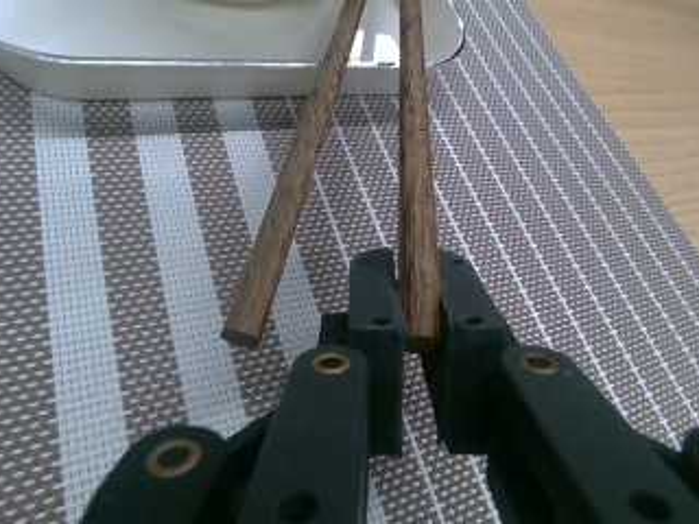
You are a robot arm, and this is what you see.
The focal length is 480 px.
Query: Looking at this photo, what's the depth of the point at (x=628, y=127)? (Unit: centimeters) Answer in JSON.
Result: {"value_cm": 20.6}
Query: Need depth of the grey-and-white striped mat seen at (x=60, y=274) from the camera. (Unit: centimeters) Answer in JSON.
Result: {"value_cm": 10.4}
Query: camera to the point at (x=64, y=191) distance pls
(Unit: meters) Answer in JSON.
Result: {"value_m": 0.113}
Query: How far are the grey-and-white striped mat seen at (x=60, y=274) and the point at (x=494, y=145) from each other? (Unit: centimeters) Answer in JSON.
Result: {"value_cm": 14.1}
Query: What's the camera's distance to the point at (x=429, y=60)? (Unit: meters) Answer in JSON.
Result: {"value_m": 0.169}
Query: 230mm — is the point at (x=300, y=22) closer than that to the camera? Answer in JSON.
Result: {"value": true}
